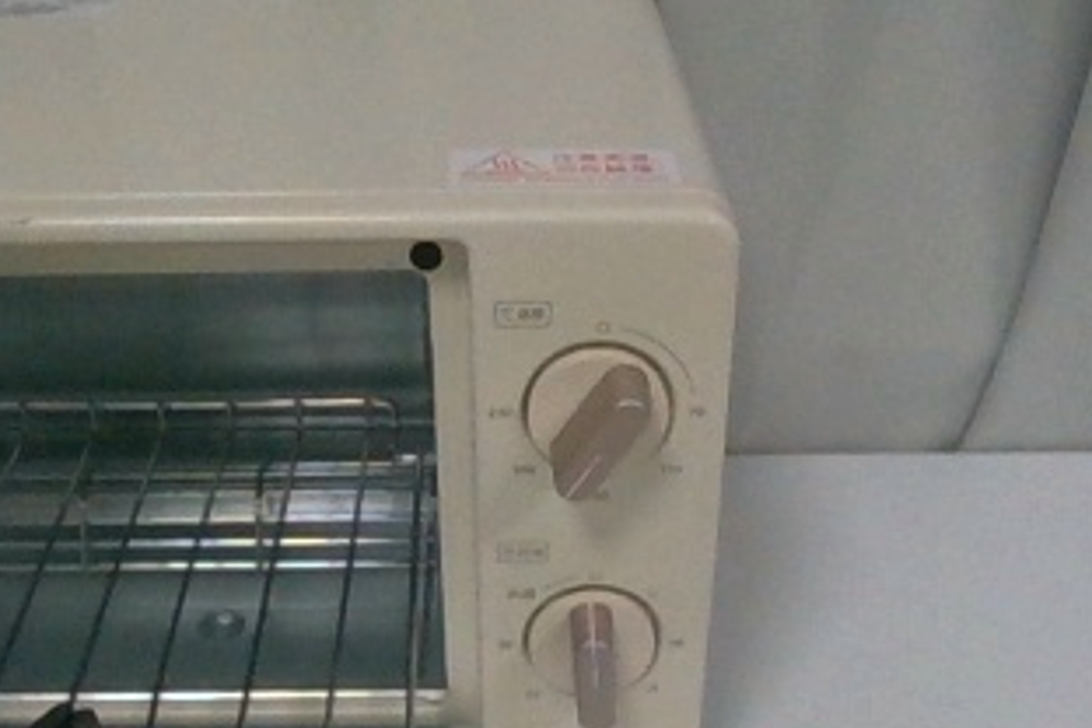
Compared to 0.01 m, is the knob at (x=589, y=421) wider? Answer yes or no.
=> Yes.
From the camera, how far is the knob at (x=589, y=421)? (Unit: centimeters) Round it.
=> Approx. 33 cm.
